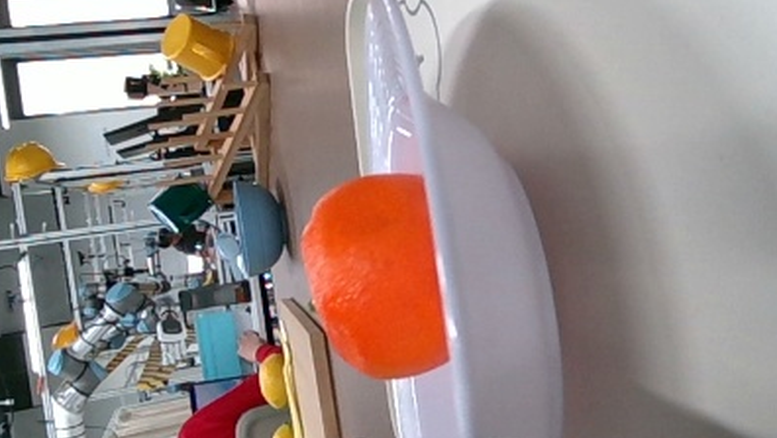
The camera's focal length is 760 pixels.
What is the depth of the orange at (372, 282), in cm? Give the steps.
Real span ≈ 6.3 cm
Edge pixels: (358, 178), (385, 377)
Apparent span = √((385 − 358)² + (377 − 178)²) = 201 px
Depth = focal length × real span / apparent span = 760 × 6.3 / 201 = 23.8 cm
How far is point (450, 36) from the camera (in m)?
0.303
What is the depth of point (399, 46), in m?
0.228
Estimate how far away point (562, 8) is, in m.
0.215
